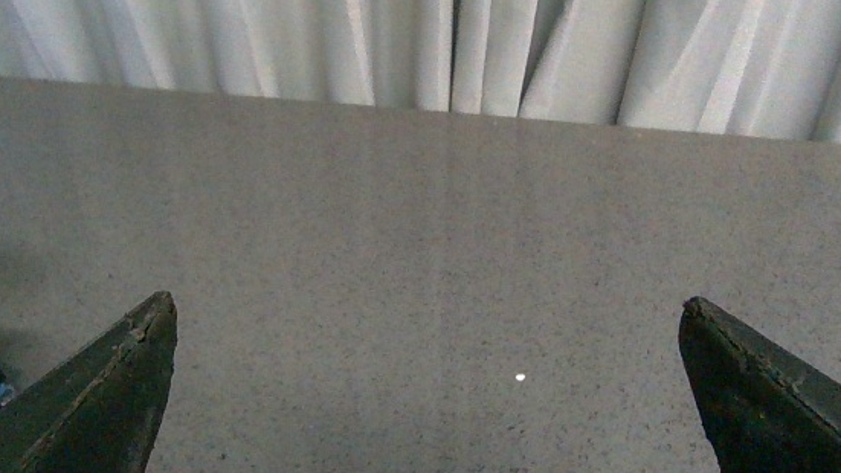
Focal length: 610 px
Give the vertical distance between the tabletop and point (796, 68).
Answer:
about 0.081 m
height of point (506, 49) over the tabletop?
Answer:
about 0.085 m
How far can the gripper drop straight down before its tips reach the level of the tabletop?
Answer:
about 0.224 m
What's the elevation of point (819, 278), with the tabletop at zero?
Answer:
about 0.000 m
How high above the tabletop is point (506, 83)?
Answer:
about 0.046 m
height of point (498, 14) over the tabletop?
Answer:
about 0.120 m
